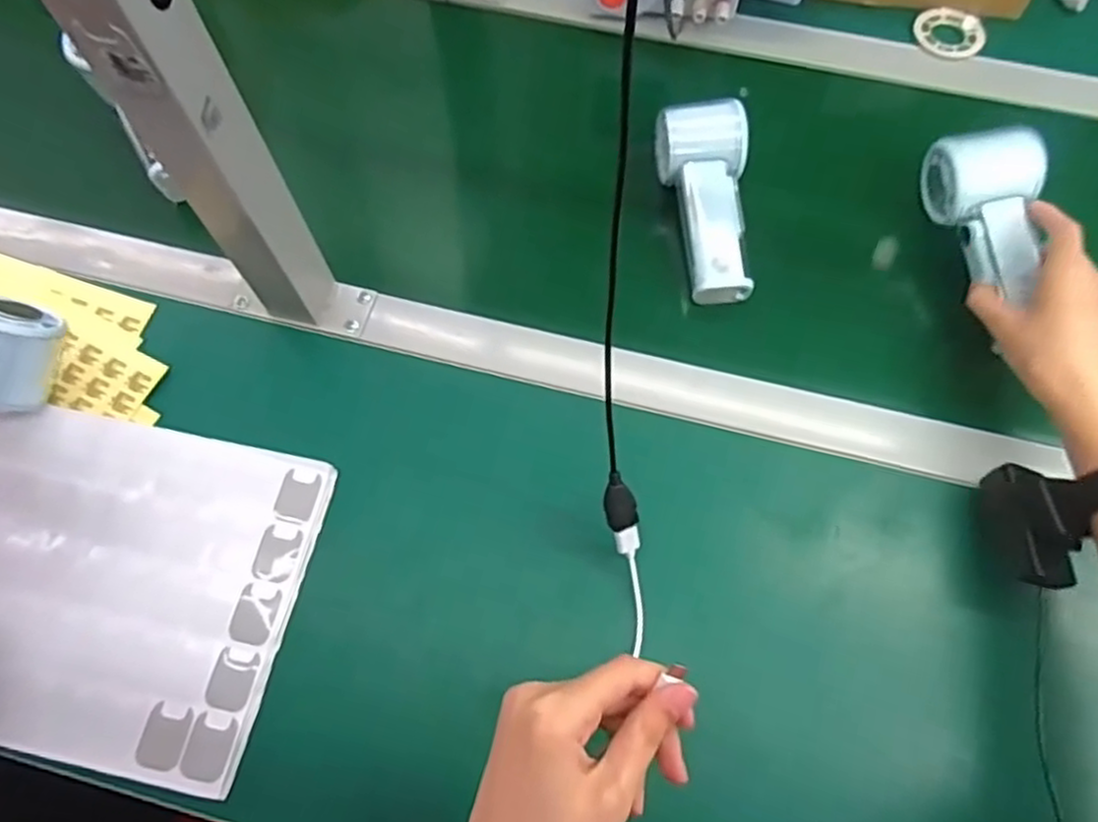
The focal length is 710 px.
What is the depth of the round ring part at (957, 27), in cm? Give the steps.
Endpoints: (912, 33), (986, 33)
Physical size ≈ 6.3 cm
Apparent size = 986 - 912 = 74 px
Depth = focal length × physical size / apparent size = 710 × 6.3 / 74 = 60.4 cm
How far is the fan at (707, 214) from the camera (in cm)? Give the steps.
Endpoints: (701, 101), (708, 305)
Physical size ≈ 14.7 cm
Apparent size = √((708 - 701)² + (305 - 101)²) = 204 px
Depth = focal length × physical size / apparent size = 710 × 14.7 / 204 = 51.2 cm
